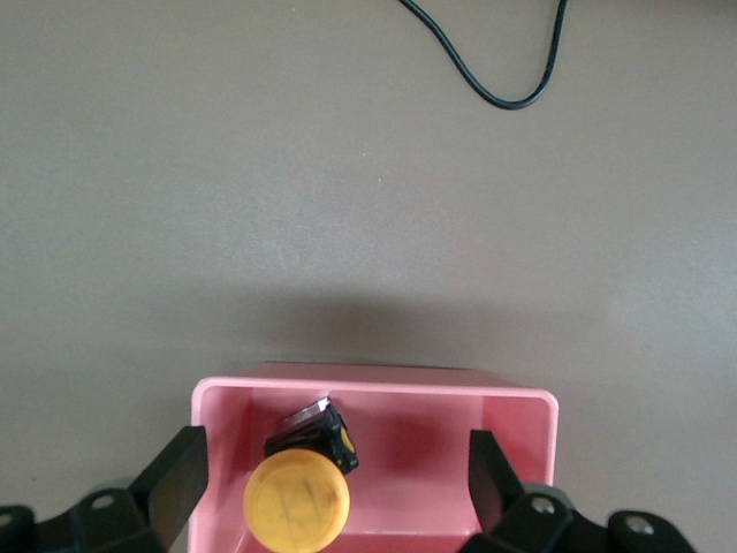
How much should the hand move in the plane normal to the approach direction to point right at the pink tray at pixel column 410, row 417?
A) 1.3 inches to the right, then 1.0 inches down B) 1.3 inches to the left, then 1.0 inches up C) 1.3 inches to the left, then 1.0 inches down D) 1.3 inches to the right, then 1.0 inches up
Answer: A
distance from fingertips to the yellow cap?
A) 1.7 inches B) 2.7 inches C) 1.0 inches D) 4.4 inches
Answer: C
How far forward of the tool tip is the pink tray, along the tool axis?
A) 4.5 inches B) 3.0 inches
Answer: B
